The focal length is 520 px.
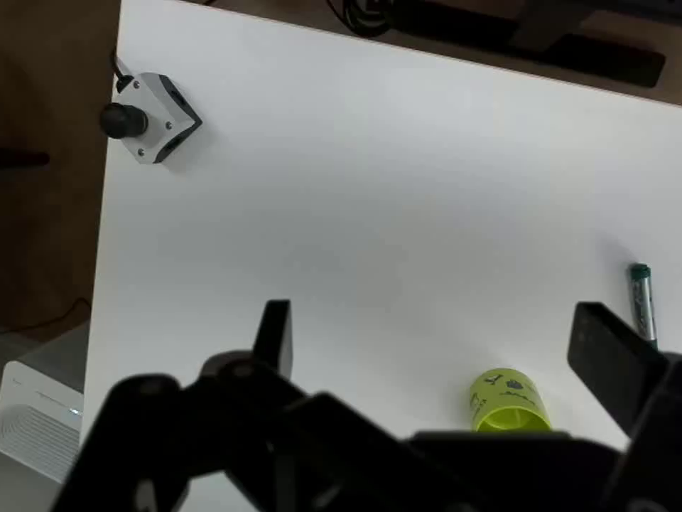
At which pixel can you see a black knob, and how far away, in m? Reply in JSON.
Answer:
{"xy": [123, 121], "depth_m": 0.567}

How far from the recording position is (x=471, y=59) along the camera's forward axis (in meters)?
1.249

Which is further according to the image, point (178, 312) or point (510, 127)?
point (178, 312)

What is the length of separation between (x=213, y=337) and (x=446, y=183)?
373 mm

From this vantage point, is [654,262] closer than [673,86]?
Yes

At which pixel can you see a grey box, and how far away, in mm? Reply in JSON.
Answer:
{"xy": [160, 118], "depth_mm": 600}

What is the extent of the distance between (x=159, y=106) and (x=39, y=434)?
0.933 metres

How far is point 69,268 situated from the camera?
1727 mm

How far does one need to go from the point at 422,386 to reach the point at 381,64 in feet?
1.307

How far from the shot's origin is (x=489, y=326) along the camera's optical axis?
0.637 metres

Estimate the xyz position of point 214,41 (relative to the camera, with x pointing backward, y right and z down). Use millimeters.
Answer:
(-621, -150, -255)

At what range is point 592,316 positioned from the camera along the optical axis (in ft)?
0.484

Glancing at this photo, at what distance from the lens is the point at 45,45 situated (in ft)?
5.114

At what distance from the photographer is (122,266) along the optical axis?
717 millimetres

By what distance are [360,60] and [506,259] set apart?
28.6 cm

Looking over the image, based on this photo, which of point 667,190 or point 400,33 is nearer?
point 667,190

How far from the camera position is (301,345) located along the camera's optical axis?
69.2 cm

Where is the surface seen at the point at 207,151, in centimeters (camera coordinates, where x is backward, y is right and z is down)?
(-65.4, -16.8, -13.2)

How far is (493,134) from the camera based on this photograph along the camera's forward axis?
0.586m
